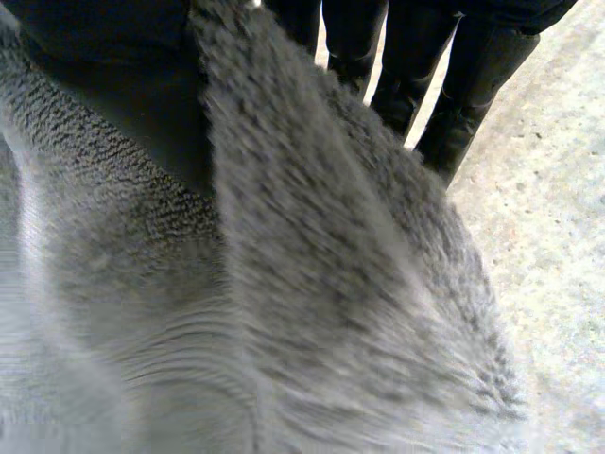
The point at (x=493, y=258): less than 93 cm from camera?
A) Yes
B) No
A
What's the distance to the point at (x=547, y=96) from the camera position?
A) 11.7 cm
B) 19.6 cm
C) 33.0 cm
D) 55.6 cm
D
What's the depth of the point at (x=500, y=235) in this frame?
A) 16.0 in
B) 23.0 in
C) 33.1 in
B
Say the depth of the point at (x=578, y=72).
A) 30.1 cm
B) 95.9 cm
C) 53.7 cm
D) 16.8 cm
C
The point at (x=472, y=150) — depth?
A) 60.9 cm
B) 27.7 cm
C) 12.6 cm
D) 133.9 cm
A
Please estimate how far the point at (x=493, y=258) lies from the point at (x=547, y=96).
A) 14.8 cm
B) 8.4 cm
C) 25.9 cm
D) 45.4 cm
C
